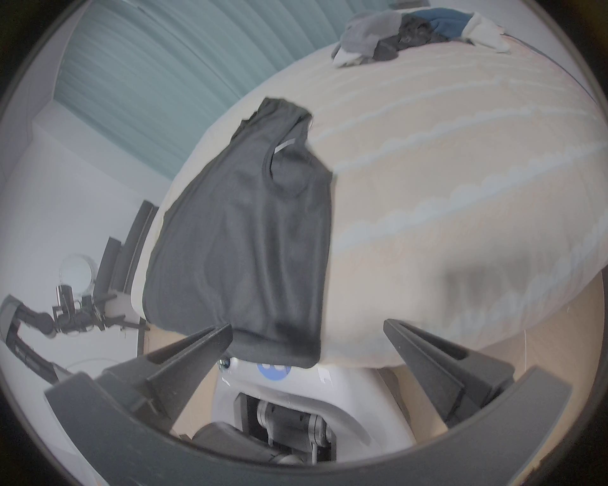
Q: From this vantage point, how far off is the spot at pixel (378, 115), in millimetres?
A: About 154 millimetres
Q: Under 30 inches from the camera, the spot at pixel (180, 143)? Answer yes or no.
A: No
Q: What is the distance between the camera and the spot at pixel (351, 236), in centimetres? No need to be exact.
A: About 12 centimetres
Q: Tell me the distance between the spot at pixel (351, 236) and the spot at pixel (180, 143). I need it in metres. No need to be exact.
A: About 2.42 metres
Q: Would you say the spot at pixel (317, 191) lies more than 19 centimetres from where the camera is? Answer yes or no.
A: No
